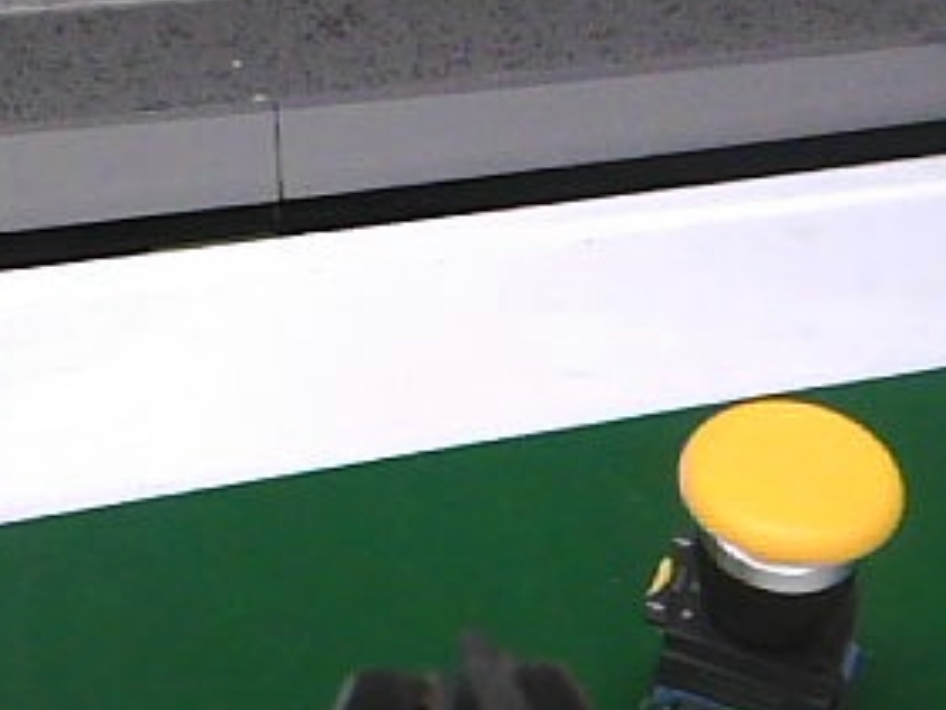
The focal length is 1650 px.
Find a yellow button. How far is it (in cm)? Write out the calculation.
Location: (792, 482)
Endpoints: (681, 482), (903, 482)
Size in the image = 903 - 681 = 222 px
True size ~ 3.7 cm
Distance = focal length * true size / size in the image = 1650 * 3.7 / 222 = 27.5 cm
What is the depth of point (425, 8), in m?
0.519
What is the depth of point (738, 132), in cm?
59.8
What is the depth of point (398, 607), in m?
0.360
